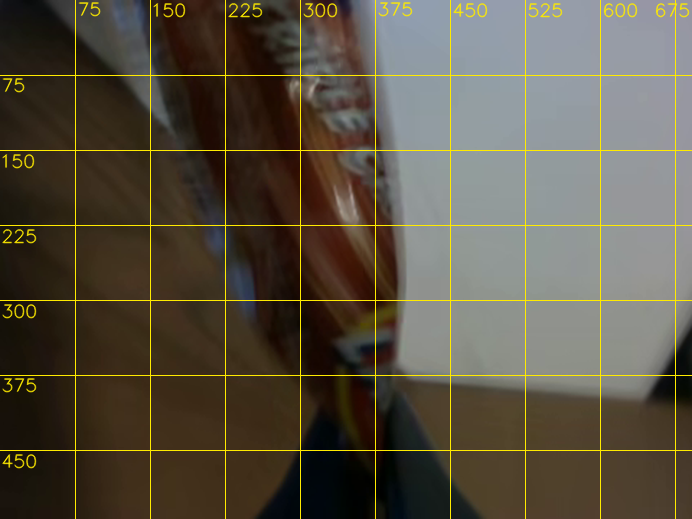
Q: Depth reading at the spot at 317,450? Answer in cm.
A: Estimated at 7.0 cm.
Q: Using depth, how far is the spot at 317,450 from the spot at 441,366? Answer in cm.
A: They're about 60.4 cm apart.
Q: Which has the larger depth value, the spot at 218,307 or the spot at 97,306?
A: The spot at 218,307, I'd say.
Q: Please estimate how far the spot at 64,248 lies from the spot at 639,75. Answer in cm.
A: About 31.1 cm.
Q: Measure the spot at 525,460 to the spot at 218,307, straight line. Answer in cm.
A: Around 51.3 cm.
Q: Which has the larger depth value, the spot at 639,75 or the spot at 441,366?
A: The spot at 441,366 is further.
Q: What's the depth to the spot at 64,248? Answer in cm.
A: Close to 26.5 cm.
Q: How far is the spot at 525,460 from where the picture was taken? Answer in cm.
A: Roughly 65.5 cm from the viewpoint.
